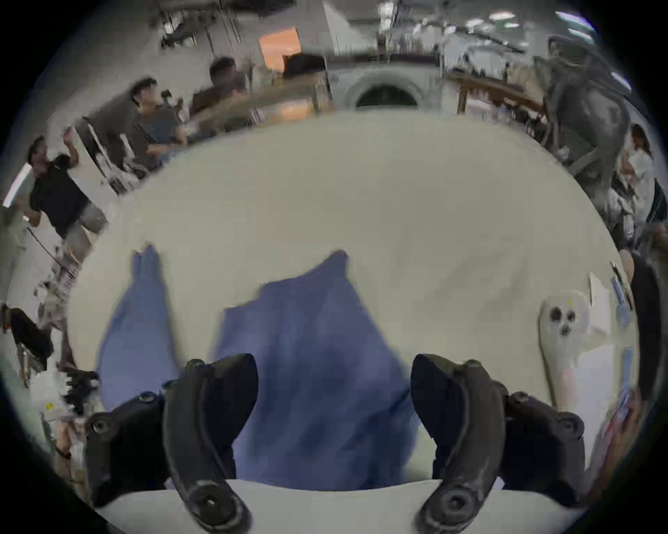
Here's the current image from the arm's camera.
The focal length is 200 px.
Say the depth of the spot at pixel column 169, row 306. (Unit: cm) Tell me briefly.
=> Looking through the camera, the spot at pixel column 169, row 306 is about 20.4 cm away.
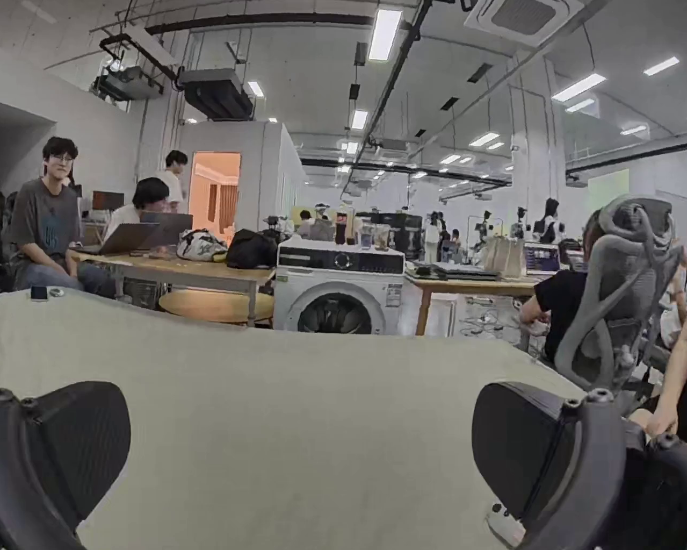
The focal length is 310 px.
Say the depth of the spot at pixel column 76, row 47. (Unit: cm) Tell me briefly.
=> Looking through the camera, the spot at pixel column 76, row 47 is about 326.8 cm away.
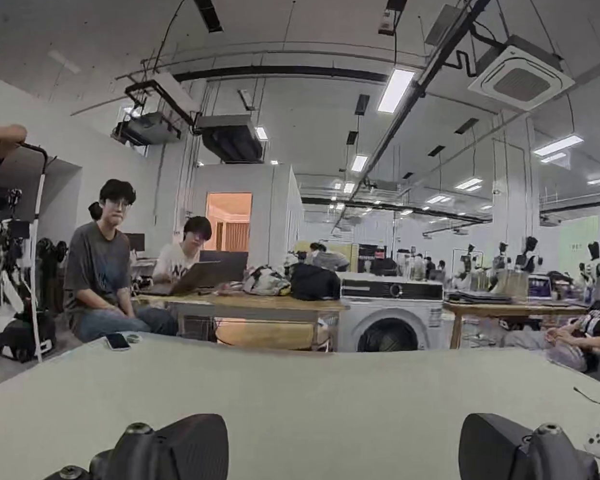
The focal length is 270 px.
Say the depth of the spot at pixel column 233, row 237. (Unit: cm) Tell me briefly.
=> Looking through the camera, the spot at pixel column 233, row 237 is about 639.8 cm away.
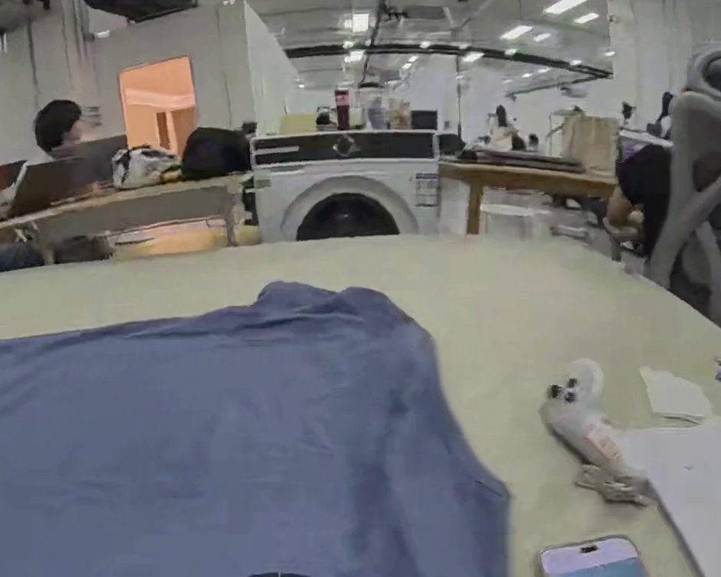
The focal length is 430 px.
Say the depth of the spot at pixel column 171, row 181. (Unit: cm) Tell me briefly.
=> Looking through the camera, the spot at pixel column 171, row 181 is about 137.1 cm away.
